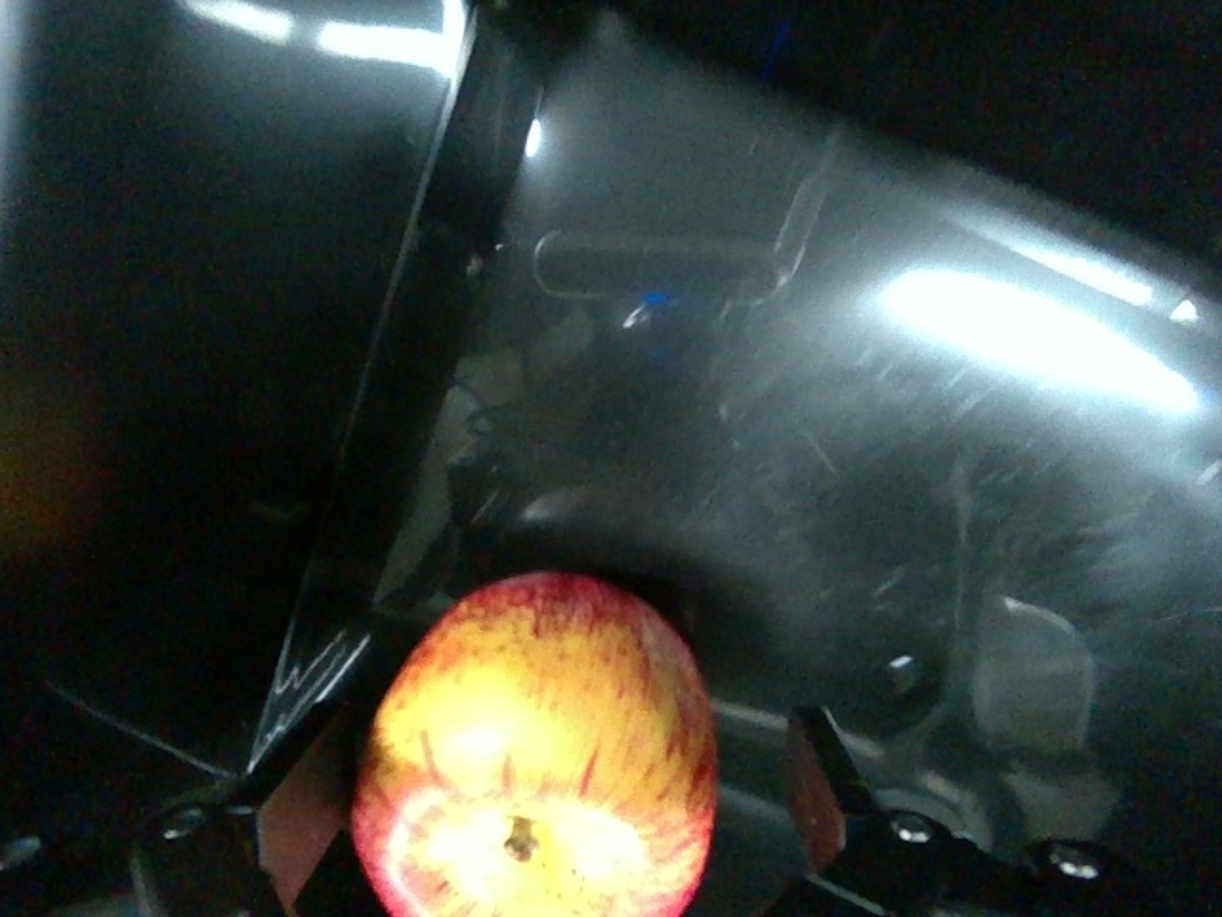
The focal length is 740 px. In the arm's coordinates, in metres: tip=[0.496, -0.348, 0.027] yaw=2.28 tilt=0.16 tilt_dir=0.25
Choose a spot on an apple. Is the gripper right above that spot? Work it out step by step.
Apple: pixel (545, 746)
Where the gripper would land: (570, 746)
Error right in the image ≈ 0.001 m
Error up in the image ≈ 0.021 m
Image right, in the arm's axes = (cos(yaw), sin(yaw)) = (cos(2.28), sin(2.28)) = (-0.651, 0.759)
Image up, in the arm's axes = (-sin(yaw), cos(yaw)) = (-0.759, -0.651)
Move = error right × image right + error up × image up = 0.001 × (-0.651, 0.759) + 0.021 × (-0.759, -0.651) = (-0.017, -0.013) m
New position = tip + move = (0.496, -0.348) + (-0.017, -0.013) = (0.479, -0.361) m
Distance to move = √((-0.017)² + (-0.013)²) = 0.021 m
Lined up (within 0.02 m)? 0.021 ≥ 0.02, so no
